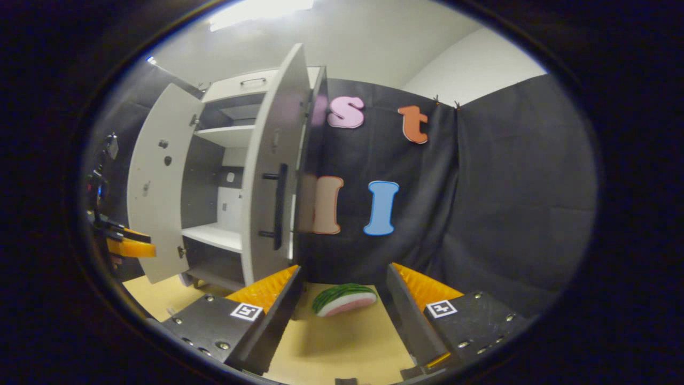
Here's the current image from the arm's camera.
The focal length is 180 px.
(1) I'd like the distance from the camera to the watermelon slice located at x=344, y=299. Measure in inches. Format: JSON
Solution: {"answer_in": 25.2}
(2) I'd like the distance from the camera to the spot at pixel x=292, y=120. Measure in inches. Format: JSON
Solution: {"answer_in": 13.6}
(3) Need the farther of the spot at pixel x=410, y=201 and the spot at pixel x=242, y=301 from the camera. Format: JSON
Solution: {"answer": "spot at pixel x=410, y=201"}
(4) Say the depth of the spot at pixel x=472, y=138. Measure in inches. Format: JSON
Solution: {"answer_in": 29.5}
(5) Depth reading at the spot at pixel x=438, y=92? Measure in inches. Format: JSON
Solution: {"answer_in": 44.9}
